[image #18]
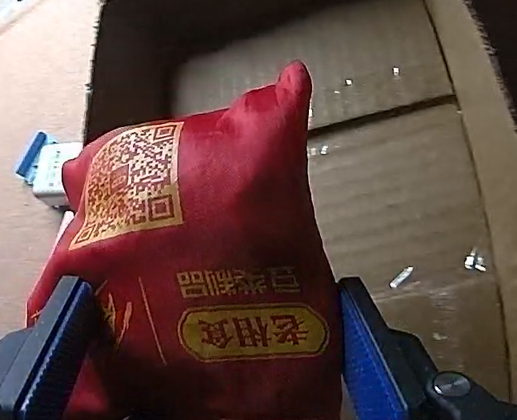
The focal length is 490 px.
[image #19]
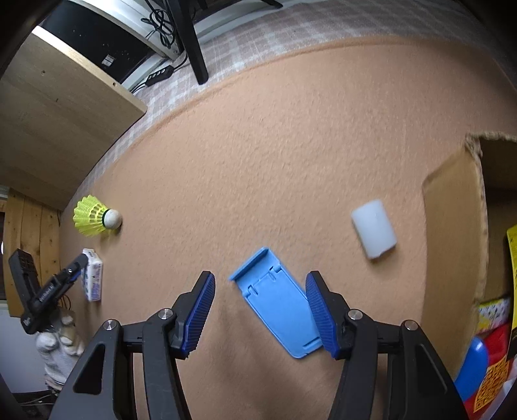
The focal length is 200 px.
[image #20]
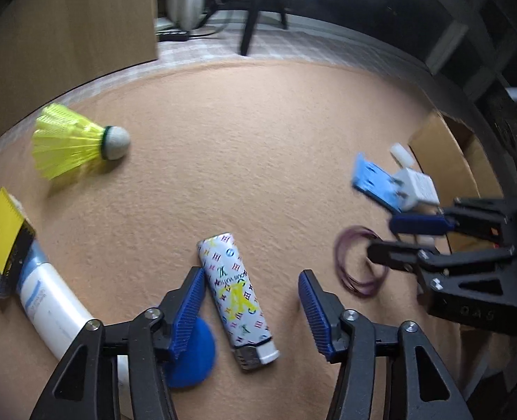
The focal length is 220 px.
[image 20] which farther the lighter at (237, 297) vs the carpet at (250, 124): the carpet
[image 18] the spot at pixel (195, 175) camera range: 0.115 m
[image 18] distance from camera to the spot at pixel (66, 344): 0.094 m
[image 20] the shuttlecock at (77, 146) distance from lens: 0.108 m
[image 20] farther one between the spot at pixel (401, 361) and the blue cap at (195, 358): the blue cap at (195, 358)
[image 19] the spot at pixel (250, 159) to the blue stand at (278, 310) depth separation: 0.024 m
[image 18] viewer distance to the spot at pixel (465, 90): 0.189 m
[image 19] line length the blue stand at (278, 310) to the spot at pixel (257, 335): 0.030 m
